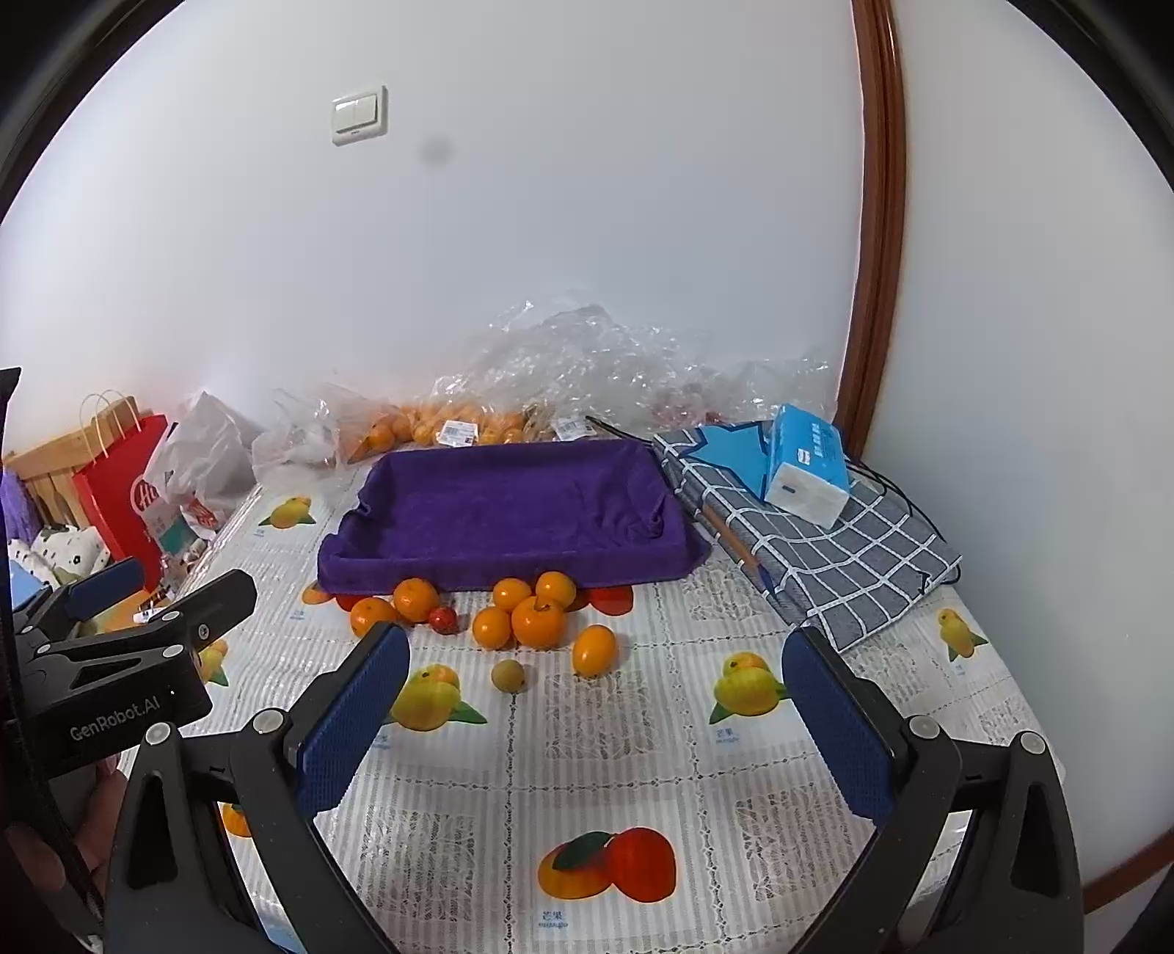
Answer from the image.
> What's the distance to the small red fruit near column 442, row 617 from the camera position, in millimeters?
Relative to the camera, the small red fruit near column 442, row 617 sits at a depth of 350 millimeters.
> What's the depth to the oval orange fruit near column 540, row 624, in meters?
The oval orange fruit near column 540, row 624 sits 0.334 meters from the camera.
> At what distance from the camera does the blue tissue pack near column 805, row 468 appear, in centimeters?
The estimated depth of the blue tissue pack near column 805, row 468 from the camera is 43.5 centimeters.
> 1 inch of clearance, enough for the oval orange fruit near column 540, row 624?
No
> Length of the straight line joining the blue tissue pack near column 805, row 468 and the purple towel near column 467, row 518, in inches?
The actual distance between the blue tissue pack near column 805, row 468 and the purple towel near column 467, row 518 is close to 14.4 inches.
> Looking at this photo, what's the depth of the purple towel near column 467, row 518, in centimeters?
From where the picture was taken, the purple towel near column 467, row 518 is about 47.8 centimeters away.
